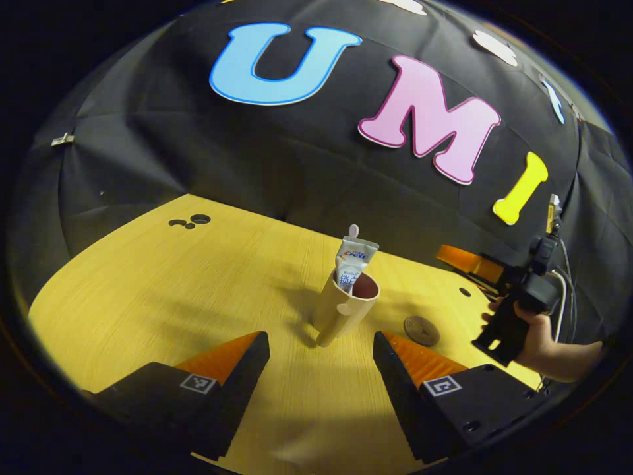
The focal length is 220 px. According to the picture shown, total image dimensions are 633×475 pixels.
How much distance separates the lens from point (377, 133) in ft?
1.31

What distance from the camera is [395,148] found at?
0.42 metres

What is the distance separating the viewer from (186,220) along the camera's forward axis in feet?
1.33

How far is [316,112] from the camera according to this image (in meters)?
0.38

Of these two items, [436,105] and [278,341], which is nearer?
[278,341]

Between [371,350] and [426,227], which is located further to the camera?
[426,227]

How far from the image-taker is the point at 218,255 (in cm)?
34.7

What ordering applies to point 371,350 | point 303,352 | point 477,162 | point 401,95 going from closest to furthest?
point 303,352, point 371,350, point 401,95, point 477,162

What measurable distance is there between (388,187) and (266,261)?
33.6cm

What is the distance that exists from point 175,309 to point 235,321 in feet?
0.27

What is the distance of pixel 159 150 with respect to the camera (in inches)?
15.65

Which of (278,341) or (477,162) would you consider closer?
(278,341)

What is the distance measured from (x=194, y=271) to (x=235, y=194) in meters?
0.29

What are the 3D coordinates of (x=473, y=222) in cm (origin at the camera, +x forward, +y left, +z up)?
(50.3, -46.8, 5.4)

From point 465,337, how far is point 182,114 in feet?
2.89

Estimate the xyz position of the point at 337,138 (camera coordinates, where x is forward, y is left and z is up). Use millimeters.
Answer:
(415, -43, 245)

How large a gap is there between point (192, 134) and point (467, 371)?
0.62 m

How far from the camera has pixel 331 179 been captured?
476 mm

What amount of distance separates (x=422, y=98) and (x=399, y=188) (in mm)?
266

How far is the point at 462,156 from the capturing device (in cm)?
40.0

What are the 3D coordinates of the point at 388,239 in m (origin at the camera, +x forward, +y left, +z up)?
(0.562, -0.200, -0.007)

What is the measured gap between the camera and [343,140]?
0.42 metres

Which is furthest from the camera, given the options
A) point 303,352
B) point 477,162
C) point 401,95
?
point 477,162
